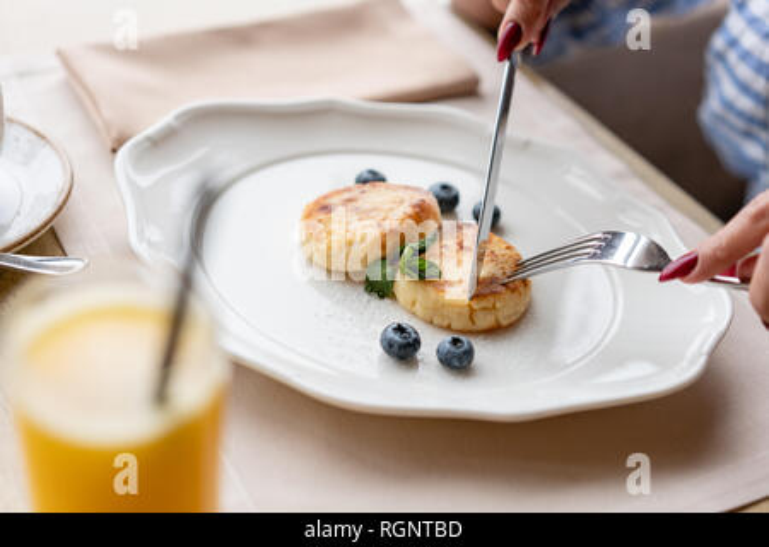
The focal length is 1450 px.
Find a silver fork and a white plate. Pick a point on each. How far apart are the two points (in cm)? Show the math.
Silver fork: pixel (607, 255), depth ≈ 68.0 cm
White plate: pixel (347, 322), depth ≈ 67.6 cm
Offset in the image plane ≈ 12.6 cm
Depth offset = 68.0 − 67.6 = 0.4 cm
Total distance = √(offset in the image plane² + depth offset²) = √(12.6² + 0.4²) = 12.6 cm
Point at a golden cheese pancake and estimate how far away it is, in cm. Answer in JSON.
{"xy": [455, 284], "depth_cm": 68.9}
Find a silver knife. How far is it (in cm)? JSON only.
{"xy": [494, 166], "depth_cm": 69.0}
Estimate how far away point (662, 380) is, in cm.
64.8
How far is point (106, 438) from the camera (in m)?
0.488
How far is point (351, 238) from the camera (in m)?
0.703
